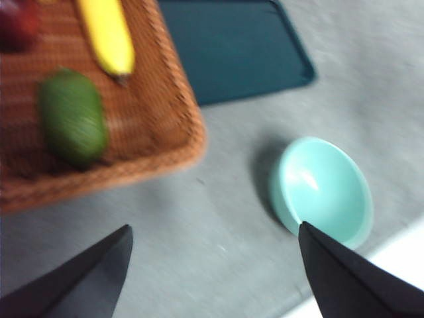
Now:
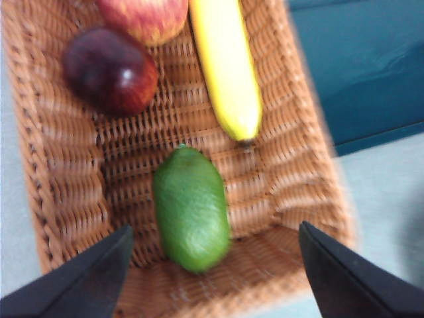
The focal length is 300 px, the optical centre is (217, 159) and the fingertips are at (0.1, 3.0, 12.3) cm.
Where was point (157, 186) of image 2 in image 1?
[43, 89]
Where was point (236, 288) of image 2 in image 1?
[119, 162]
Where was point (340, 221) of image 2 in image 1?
[194, 125]
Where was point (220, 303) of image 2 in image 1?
[109, 169]
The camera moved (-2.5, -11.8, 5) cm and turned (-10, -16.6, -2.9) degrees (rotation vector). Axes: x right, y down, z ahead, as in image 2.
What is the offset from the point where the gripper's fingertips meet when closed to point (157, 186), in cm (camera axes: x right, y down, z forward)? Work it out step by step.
Match in image 1: (43, 89)
Lens distortion: small
With the camera's turn undone = (43, 89) rotated by (10, 16.6, 2.9) degrees = (143, 36)
Disparity in y = 36 - 186 = -150 px
Pixels from centre = 36 - 159 = -123 px
Depth = (focal length × move down - pixels from centre × move ahead) / disparity = (300 × (-11.8) - (-123) × 5) / (-150) = (-3540 - (-615)) / (-150) = -2925 / (-150) = 19.5 cm
Right of the camera = (x - centre x) × depth / focal length = (157 - 217) × 19.5 / 300 = -3.9 cm
Down from the camera = (y - centre y) × depth / focal length = (186 - 159) × 19.5 / 300 = 1.8 cm
From the fingertips = (right, down, depth) - fingertips = (-3.9, 1.8, 19.5) - (0.1, 3.0, 12.3) = (-4.0, -1.2, 7.2) cm
Between the fingers? no
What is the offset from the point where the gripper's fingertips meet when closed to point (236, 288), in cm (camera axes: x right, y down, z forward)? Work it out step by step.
Match in image 1: (119, 162)
Lens distortion: small
With the camera's turn undone = (119, 162) rotated by (10, 16.6, 2.9) degrees = (210, 107)
Disparity in y = 107 - 288 = -181 px
Pixels from centre = 107 - 159 = -52 px
Depth = (focal length × move down - pixels from centre × move ahead) / disparity = (300 × (-11.8) - (-52) × 5) / (-181) = (-3540 - (-260)) / (-181) = -3280 / (-181) = 18.1 cm
Right of the camera = (x - centre x) × depth / focal length = (236 - 217) × 18.1 / 300 = 1.1 cm
Down from the camera = (y - centre y) × depth / focal length = (288 - 159) × 18.1 / 300 = 7.8 cm
From the fingertips = (right, down, depth) - fingertips = (1.1, 7.8, 18.1) - (0.1, 3.0, 12.3) = (1.0, 4.8, 5.8) cm
Between the fingers? no
